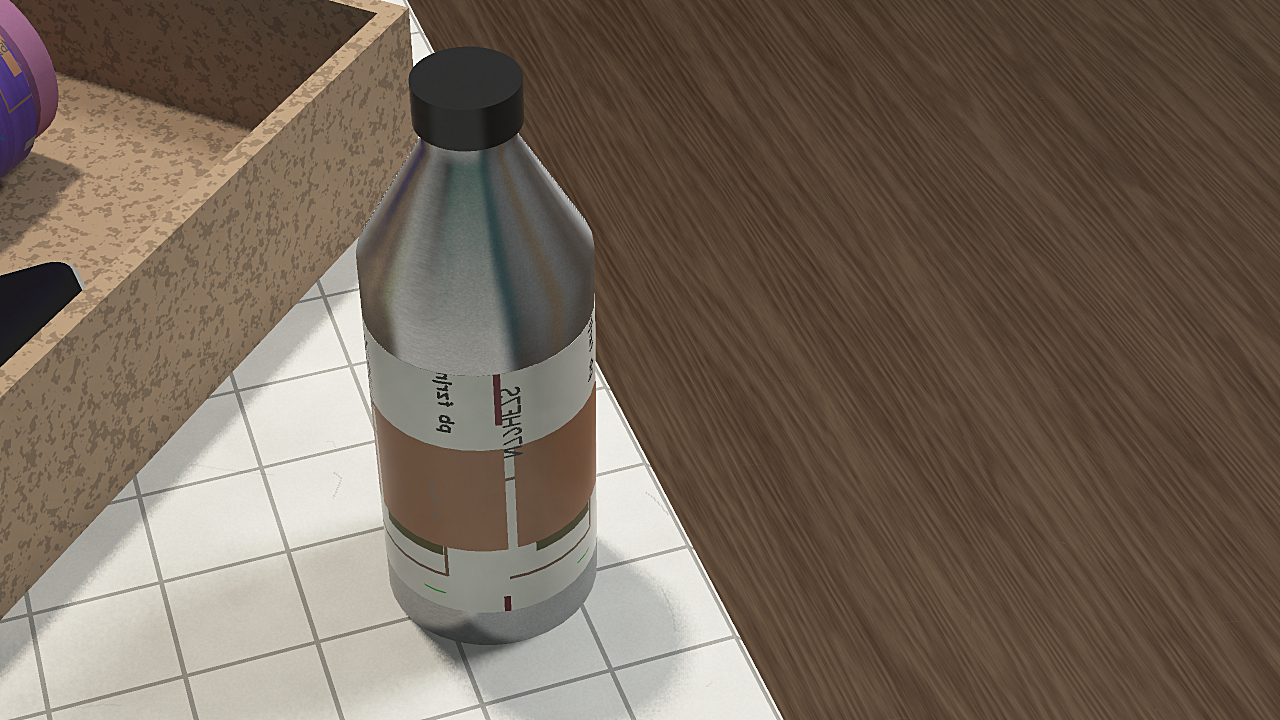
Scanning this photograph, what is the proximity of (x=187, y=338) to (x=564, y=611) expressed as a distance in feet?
0.54

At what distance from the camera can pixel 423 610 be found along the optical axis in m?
0.64

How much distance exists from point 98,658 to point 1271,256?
1.78m

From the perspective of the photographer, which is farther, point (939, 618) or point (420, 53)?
point (939, 618)

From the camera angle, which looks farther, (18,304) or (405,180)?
(18,304)

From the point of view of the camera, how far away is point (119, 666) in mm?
636

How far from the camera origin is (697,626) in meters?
0.65

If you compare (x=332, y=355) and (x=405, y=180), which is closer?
(x=405, y=180)

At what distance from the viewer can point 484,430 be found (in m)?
0.58

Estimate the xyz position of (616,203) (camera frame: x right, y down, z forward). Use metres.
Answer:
(-0.025, -0.170, 2.257)

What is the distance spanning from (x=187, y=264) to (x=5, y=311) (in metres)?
0.10

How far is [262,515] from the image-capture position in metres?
0.69

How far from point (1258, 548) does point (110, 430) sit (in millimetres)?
1410

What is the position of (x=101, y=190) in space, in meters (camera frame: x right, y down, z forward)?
(-0.211, -0.066, 0.814)

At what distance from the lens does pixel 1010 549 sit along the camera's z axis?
1.87 m

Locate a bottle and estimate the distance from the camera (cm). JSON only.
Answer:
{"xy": [481, 365], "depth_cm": 56.8}

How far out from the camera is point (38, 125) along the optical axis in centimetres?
80.1

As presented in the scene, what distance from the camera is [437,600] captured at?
63.5 centimetres
